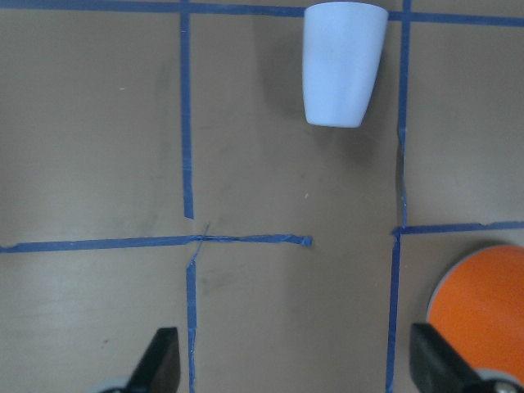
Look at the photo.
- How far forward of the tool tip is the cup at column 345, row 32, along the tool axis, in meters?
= 0.195
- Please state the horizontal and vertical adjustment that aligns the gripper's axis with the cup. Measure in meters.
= right: 0.058, up: 0.184
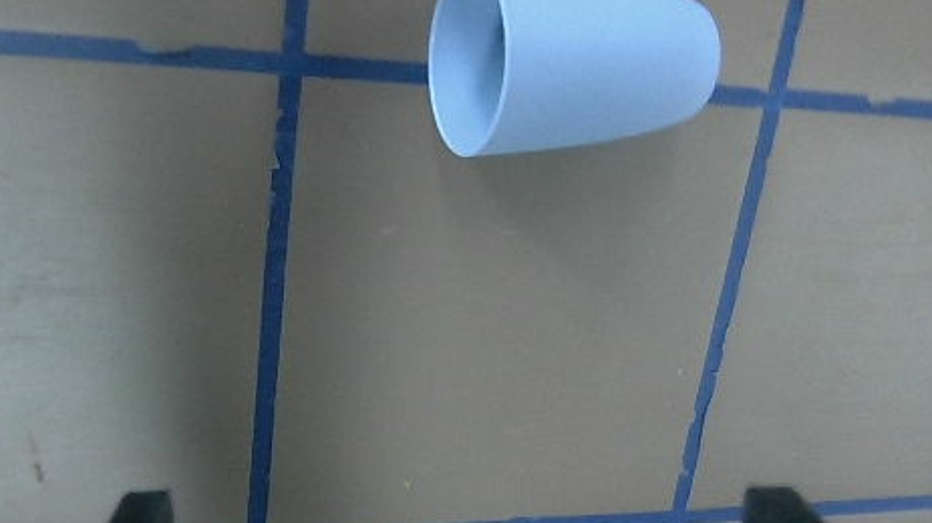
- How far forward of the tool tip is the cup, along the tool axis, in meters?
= 0.215
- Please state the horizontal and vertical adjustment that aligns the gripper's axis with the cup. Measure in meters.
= right: 0.043, up: 0.082
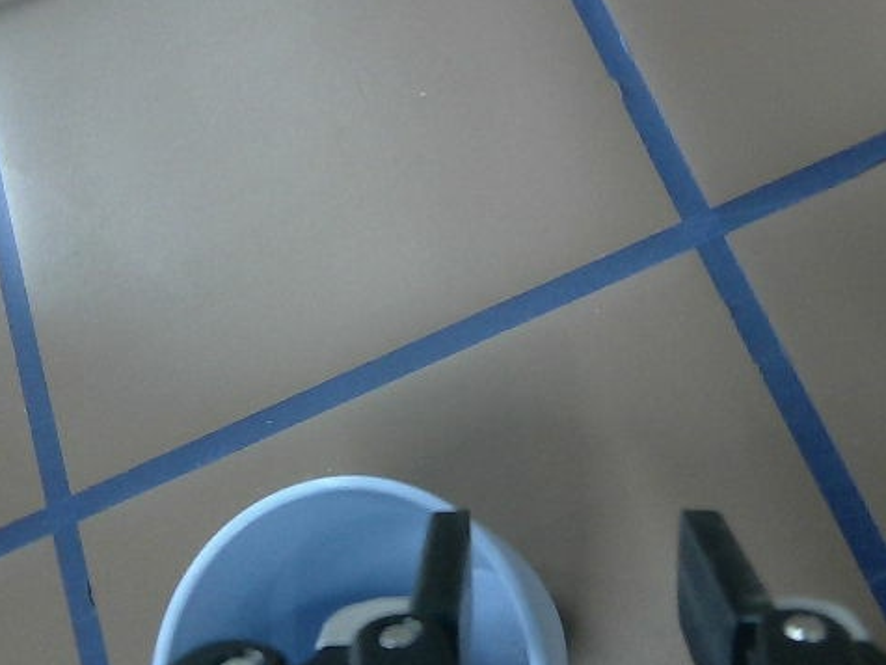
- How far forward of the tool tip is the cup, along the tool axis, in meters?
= 0.060
